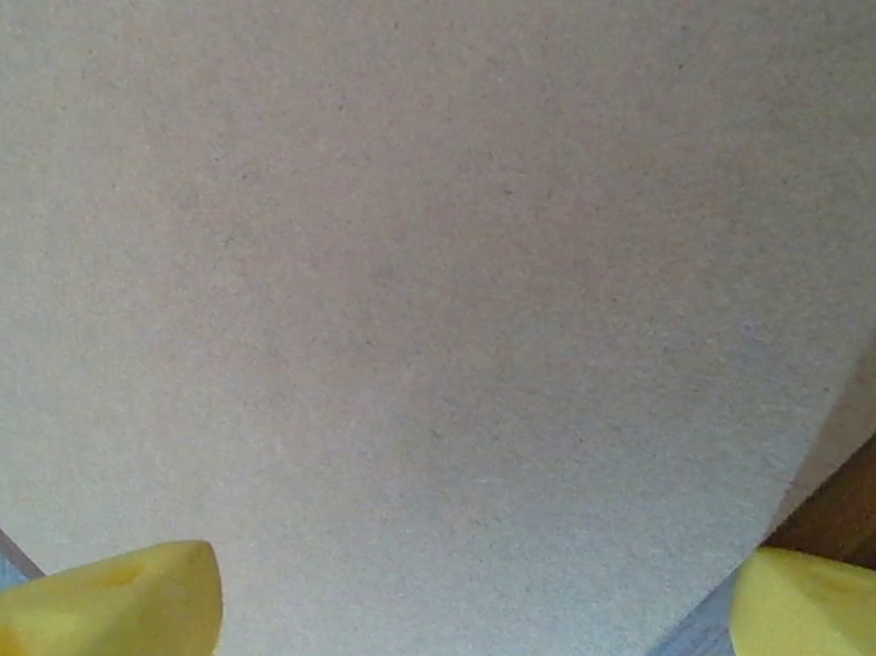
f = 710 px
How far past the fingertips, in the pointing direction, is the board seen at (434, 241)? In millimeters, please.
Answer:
32 millimeters
